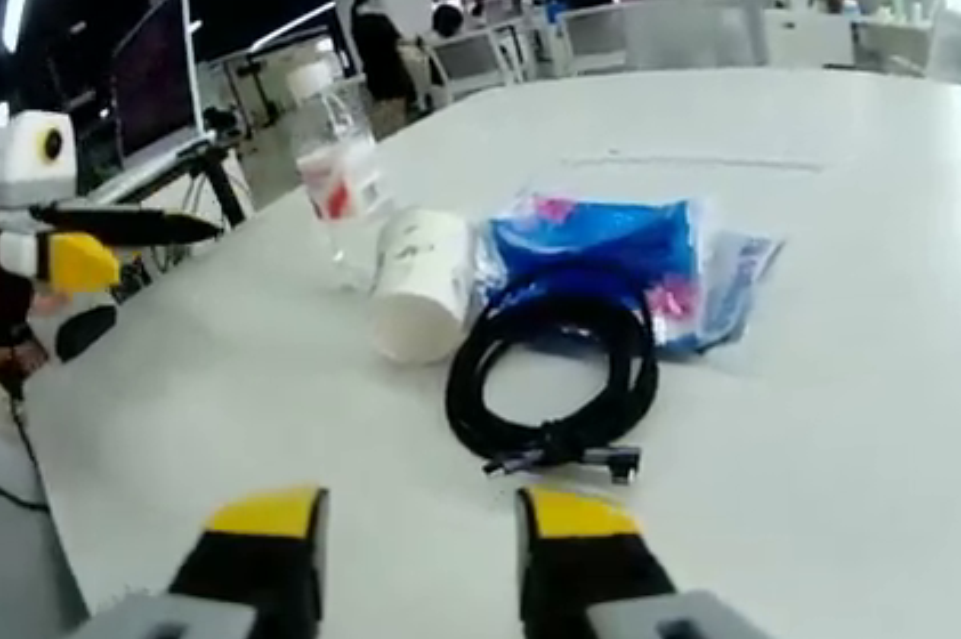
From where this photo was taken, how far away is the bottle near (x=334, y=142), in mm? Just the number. 324
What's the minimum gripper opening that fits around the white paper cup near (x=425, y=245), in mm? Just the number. 53
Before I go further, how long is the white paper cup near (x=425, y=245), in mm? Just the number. 95
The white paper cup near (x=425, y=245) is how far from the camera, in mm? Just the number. 276
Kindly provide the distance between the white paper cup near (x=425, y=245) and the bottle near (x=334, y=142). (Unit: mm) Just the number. 110
